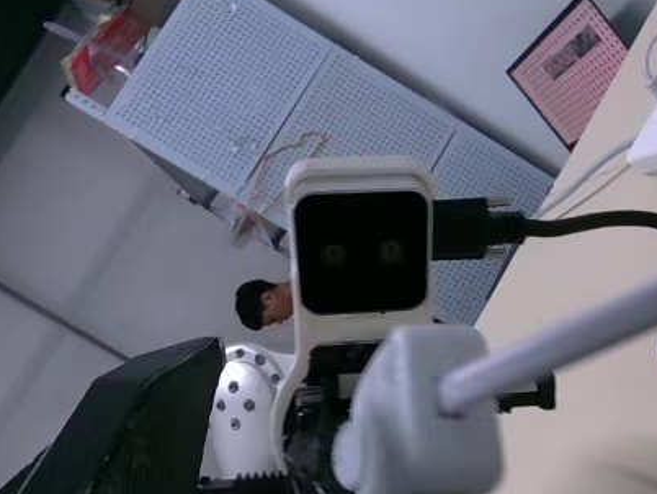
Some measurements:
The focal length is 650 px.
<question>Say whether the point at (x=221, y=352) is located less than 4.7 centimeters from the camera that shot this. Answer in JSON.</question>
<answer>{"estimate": false}</answer>
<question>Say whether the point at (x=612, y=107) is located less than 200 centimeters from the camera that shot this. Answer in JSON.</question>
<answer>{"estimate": true}</answer>
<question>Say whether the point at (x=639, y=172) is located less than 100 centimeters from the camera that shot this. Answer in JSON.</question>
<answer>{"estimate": true}</answer>
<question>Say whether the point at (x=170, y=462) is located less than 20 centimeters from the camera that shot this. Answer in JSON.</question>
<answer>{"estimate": true}</answer>
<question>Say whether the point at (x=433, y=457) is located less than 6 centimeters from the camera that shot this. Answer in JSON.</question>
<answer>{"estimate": false}</answer>
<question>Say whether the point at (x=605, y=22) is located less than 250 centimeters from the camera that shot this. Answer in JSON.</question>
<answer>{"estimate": true}</answer>
